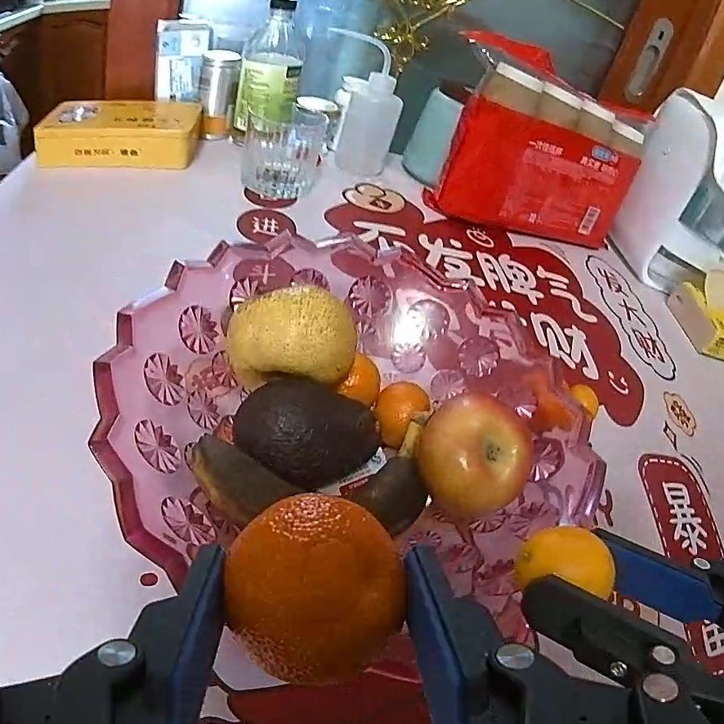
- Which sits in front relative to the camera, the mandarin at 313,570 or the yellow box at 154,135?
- Closer: the mandarin
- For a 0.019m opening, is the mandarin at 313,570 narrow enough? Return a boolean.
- False
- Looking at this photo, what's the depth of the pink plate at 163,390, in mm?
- Close to 260mm.
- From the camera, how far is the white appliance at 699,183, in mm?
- 435mm or so.
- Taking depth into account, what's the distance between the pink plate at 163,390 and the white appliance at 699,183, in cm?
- That's roughly 67.0cm.
